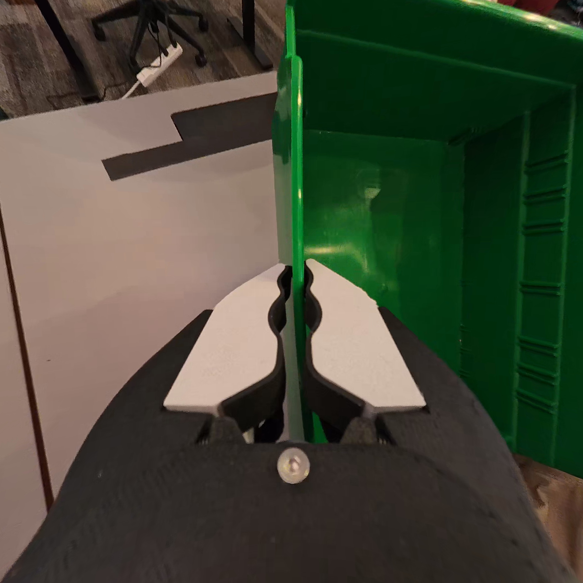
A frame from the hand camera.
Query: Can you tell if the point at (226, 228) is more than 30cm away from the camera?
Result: Yes.
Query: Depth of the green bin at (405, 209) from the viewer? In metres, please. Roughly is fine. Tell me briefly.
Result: In this image, the depth of the green bin at (405, 209) is roughly 0.22m.
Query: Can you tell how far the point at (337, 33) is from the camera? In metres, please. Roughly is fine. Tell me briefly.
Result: Looking through the camera, the point at (337, 33) is about 0.14m away.
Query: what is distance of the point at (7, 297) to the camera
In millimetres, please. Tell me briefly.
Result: From where the picture was taken, the point at (7, 297) is about 328mm away.
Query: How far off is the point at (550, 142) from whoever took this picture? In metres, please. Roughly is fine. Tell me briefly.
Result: From the viewpoint of this photo, the point at (550, 142) is 0.18m away.
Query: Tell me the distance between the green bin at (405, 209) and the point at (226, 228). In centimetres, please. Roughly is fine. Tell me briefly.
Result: The straight-line distance between the green bin at (405, 209) and the point at (226, 228) is 26cm.
